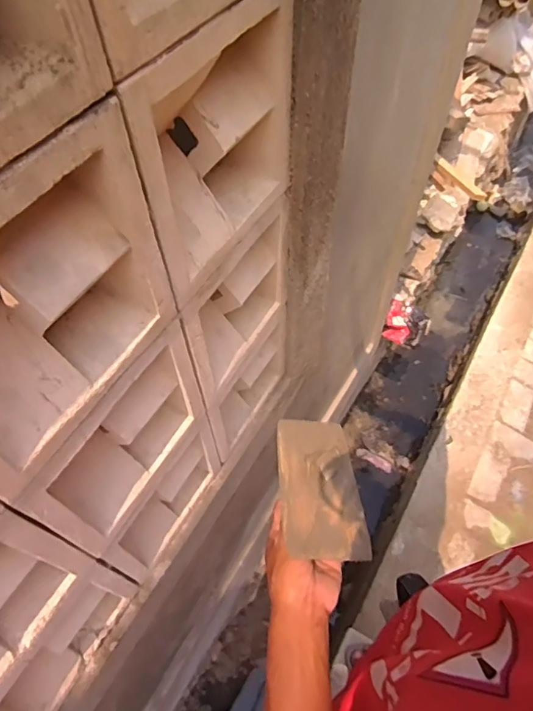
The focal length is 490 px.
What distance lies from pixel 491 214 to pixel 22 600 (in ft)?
8.463

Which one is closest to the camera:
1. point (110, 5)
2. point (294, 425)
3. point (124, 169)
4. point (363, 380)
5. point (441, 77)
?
point (110, 5)

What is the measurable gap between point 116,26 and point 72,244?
0.422 feet

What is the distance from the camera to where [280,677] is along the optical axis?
0.428 m

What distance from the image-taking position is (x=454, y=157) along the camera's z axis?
6.929 feet

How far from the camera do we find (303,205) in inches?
21.37

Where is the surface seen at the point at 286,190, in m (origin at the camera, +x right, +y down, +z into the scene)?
(0.021, -0.177, 0.526)

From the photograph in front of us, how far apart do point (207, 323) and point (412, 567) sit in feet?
3.706

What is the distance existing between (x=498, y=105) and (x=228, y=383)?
7.472 feet

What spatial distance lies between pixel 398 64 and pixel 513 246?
1.977 metres

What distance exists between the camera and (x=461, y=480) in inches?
60.70

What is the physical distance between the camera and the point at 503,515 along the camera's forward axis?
1488 millimetres

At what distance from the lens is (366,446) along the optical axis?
192.5cm

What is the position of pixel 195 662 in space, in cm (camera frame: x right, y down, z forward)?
(-17.3, 75.0, 119.5)

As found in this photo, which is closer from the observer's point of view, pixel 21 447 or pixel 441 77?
pixel 21 447

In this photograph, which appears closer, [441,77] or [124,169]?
[124,169]

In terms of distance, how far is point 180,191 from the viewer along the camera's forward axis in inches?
16.81

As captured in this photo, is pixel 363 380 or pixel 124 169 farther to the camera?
pixel 363 380

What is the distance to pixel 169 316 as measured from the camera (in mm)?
427

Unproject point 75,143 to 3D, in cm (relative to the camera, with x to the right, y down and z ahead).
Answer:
(-10.3, -11.4, 26.3)

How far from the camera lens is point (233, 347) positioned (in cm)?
61.3

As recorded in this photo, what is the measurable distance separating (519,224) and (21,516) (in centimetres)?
260.1

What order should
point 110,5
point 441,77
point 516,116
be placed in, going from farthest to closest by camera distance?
point 516,116 > point 441,77 > point 110,5
